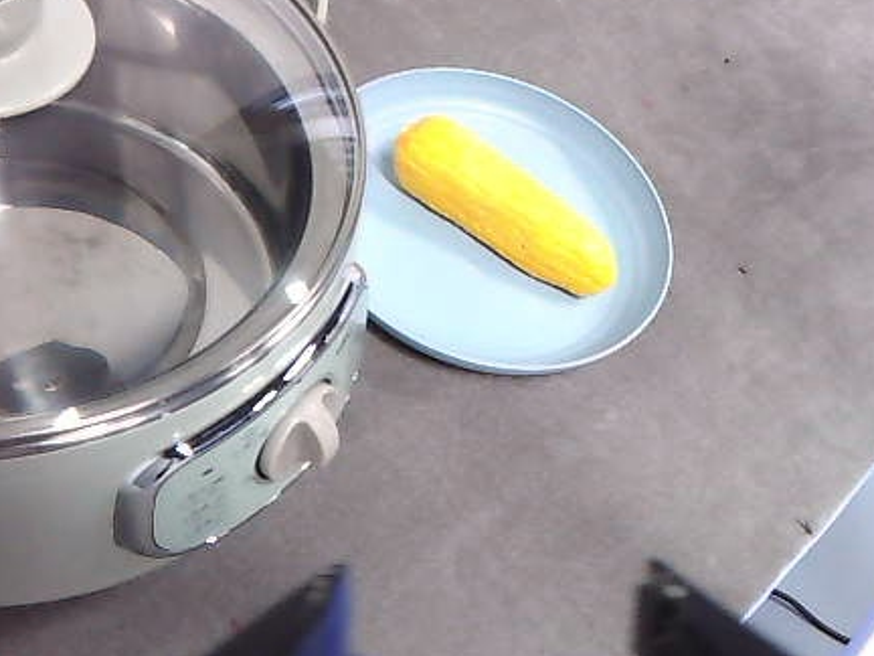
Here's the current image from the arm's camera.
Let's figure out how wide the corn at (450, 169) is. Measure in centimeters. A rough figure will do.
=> 4 centimeters
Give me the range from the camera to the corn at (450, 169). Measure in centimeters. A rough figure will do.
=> 47 centimeters
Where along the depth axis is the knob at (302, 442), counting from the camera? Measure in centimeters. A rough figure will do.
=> 32 centimeters
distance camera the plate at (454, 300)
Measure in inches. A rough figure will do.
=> 18 inches
